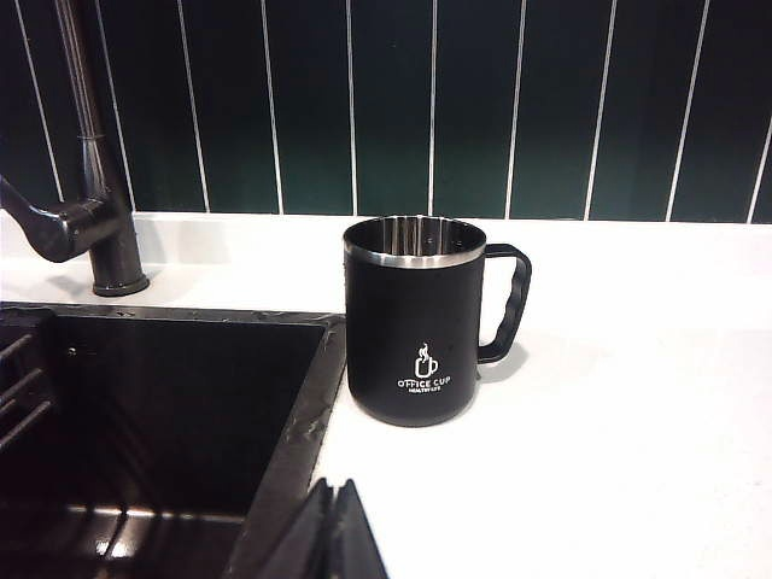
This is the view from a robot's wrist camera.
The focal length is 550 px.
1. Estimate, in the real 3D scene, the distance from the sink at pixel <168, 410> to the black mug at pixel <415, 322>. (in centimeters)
29.7 centimeters.
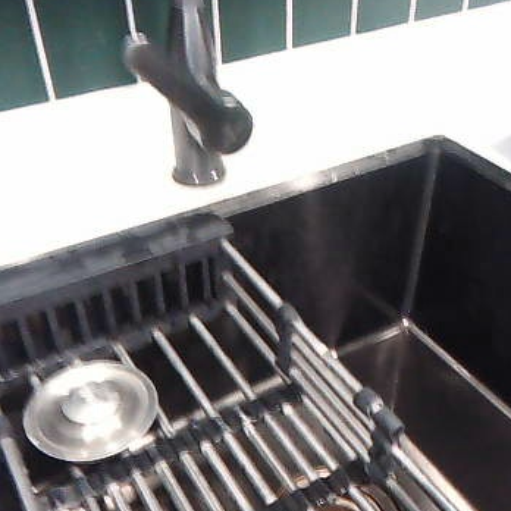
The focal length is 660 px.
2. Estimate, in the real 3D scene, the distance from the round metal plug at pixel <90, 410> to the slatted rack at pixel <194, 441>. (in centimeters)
7.2 centimeters.
